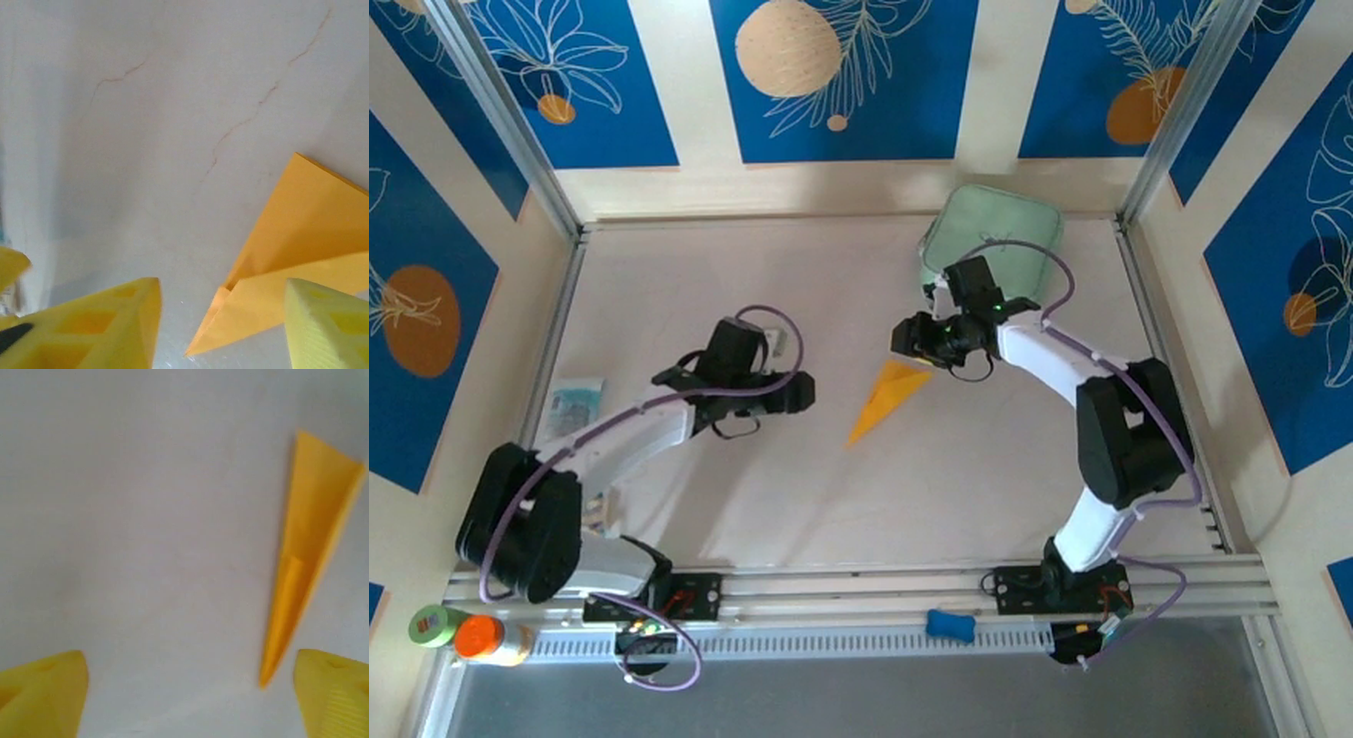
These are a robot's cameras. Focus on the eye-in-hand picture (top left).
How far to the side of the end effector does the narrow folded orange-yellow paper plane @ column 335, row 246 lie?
right by 62mm
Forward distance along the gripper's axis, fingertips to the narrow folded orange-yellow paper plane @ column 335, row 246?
63mm
